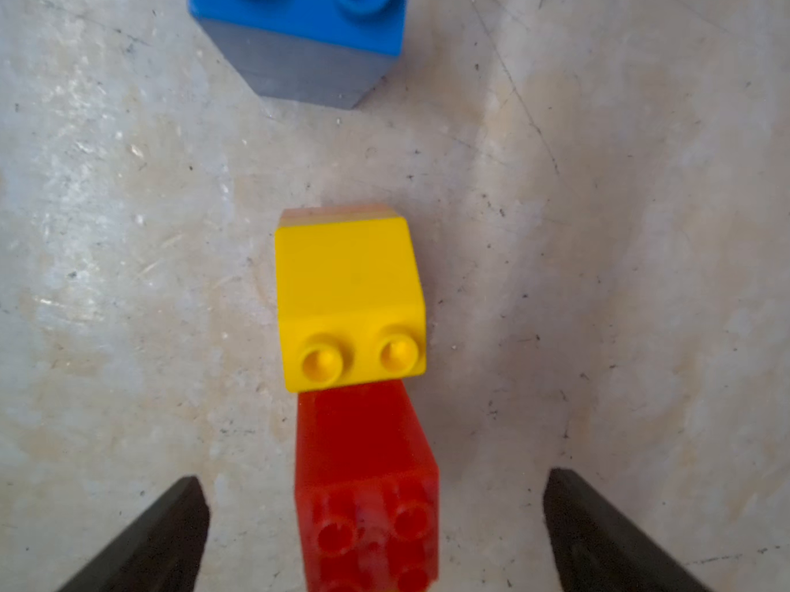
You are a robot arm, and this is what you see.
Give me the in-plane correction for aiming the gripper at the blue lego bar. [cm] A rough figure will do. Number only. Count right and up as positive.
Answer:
[-1, 10]
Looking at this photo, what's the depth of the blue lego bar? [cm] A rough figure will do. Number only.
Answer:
6
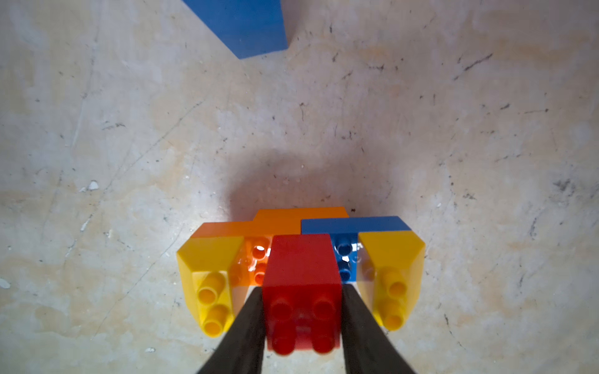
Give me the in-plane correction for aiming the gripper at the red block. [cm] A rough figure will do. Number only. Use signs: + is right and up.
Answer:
[0, 2]
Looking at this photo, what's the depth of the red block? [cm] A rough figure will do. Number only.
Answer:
8
